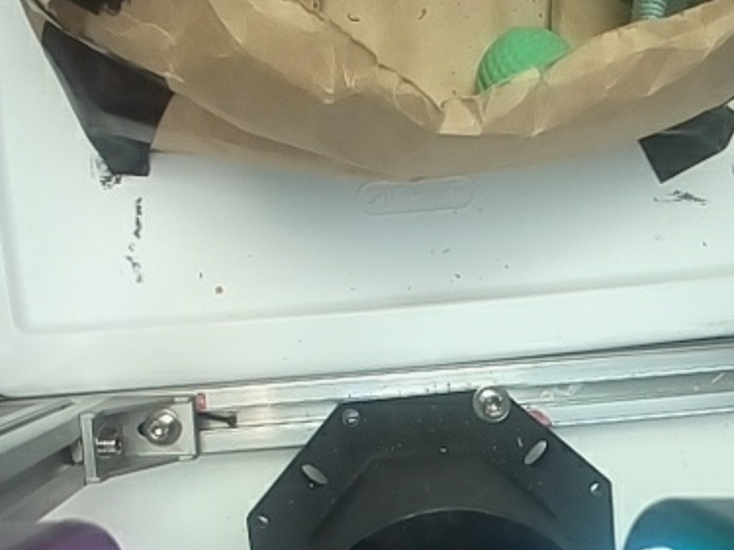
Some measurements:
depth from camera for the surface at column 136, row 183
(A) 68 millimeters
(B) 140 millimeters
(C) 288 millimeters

C

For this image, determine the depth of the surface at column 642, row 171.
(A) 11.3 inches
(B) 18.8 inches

A

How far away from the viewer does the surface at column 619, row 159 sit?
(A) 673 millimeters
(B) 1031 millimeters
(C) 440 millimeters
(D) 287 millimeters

D

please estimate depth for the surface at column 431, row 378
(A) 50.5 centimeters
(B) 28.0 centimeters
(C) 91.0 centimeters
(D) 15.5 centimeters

B

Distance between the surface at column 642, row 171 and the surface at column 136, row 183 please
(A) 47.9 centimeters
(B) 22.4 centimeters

B

